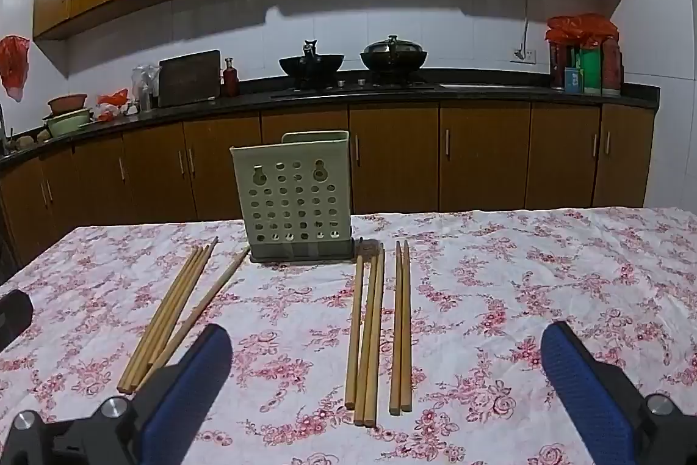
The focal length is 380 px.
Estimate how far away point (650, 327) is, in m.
0.28
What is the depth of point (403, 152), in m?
1.56
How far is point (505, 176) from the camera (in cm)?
161.5
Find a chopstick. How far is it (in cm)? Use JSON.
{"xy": [378, 306], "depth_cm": 34.4}
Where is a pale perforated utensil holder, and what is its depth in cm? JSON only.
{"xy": [293, 187], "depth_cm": 40.6}
